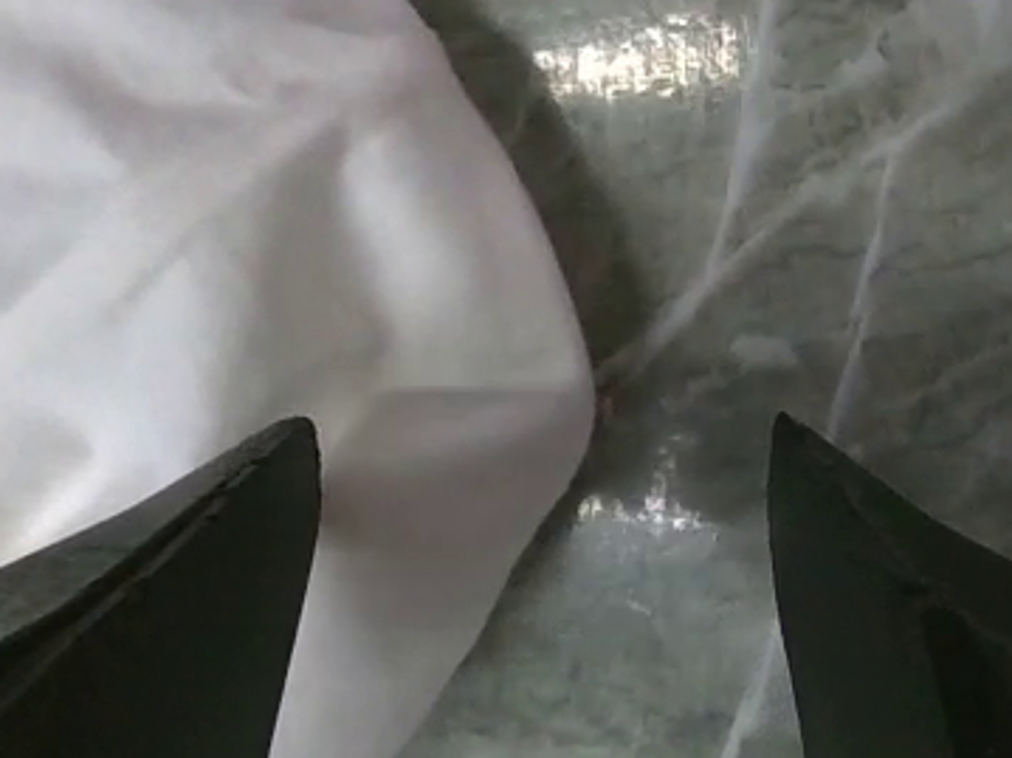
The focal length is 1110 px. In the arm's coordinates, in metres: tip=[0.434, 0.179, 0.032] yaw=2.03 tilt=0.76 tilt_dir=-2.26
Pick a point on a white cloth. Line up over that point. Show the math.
White cloth: pixel (69, 170)
Where the gripper would land: (558, 435)
Gap right in the image: about -0.061 m
Gap up in the image: about 0.038 m
Image right, in the arm's axes = (cos(yaw), sin(yaw)) = (cos(2.03), sin(2.03)) = (-0.443, 0.896)
Image up, in the arm's axes = (-sin(yaw), cos(yaw)) = (-0.896, -0.443)
Move = gap right * image right + gap up * image up = -0.061 * (-0.443, 0.896) + 0.038 * (-0.896, -0.443) = (-0.007, -0.071) m
New position = tip + move = (0.434, 0.179) + (-0.007, -0.071) = (0.427, 0.108) m
Length of the move = sqrt((-0.007)^2 + (-0.071)^2) = 0.071 m
Lined up before the move (within 0.02 m)? 0.071 >= 0.02, so no
